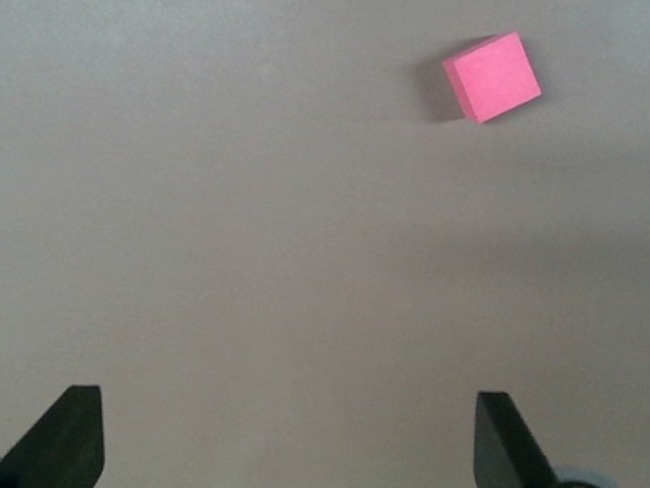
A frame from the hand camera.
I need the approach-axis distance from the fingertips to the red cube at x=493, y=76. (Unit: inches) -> 15.5 in
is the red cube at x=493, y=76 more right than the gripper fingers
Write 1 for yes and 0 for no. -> 1
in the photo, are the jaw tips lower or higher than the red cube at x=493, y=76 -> lower
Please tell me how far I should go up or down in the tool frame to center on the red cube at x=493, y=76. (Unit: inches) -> up: 4.9 in
